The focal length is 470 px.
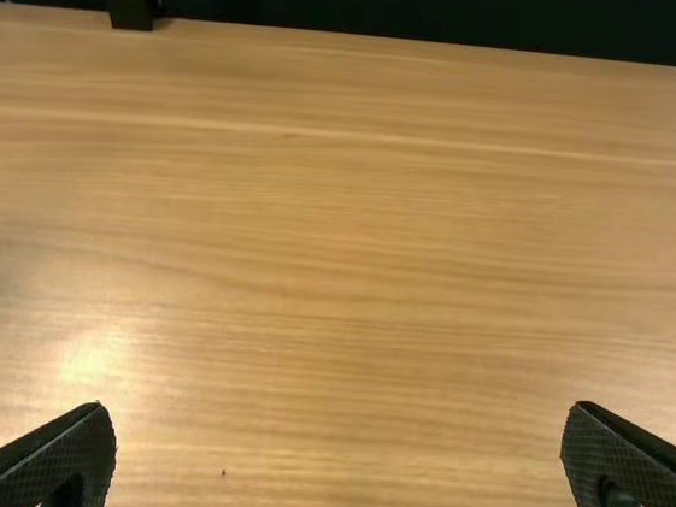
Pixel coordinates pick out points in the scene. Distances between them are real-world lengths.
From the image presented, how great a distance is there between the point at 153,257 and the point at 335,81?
274 millimetres

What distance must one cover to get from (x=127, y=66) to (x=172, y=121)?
0.384ft

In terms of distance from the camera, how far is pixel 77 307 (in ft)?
0.81

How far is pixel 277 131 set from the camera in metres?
0.39

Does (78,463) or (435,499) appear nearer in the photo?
(78,463)

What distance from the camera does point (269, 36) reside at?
0.53 m

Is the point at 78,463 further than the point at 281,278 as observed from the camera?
No

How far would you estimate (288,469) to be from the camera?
198mm

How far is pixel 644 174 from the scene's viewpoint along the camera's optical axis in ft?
1.27

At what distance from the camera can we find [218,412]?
0.21 metres

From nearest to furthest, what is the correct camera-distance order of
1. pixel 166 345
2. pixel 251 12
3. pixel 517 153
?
pixel 166 345, pixel 517 153, pixel 251 12

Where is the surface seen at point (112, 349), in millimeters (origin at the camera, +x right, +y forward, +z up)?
(-113, 232, -48)

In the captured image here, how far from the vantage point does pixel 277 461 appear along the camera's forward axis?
0.656 ft

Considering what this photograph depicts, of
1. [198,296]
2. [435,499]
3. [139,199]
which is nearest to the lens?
[435,499]

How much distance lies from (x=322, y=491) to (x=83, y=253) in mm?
195

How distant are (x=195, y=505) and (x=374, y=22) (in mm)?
569

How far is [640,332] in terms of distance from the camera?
267 mm

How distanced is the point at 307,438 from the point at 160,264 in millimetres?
137

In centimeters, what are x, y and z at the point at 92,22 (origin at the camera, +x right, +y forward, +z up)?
(-27.7, 52.2, 26.1)

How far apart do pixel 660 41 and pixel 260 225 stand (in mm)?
643

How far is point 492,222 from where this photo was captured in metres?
0.33

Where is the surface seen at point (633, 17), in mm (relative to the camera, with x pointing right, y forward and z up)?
(385, 609, 309)

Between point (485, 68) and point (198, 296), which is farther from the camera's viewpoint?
point (485, 68)
